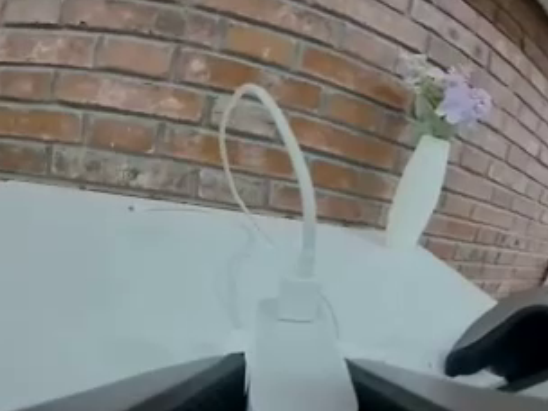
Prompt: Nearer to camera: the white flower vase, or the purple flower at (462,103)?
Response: the purple flower

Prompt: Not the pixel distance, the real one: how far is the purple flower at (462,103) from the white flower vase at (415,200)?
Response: 17.8 cm

